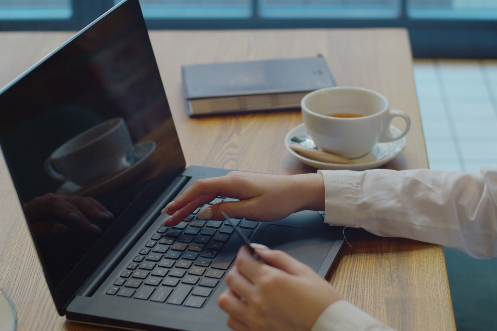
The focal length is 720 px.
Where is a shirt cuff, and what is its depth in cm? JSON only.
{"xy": [339, 197], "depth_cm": 77.9}
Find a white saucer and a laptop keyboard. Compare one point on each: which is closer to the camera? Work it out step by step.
White saucer: pixel (361, 162), depth ≈ 89.9 cm
Laptop keyboard: pixel (184, 262), depth ≈ 72.1 cm
Depths: 72.1 < 89.9
Closer: laptop keyboard
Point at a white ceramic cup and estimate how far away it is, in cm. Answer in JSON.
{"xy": [349, 127], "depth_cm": 87.1}
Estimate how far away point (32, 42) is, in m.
1.304
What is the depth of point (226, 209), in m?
0.769
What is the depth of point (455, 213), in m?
0.766
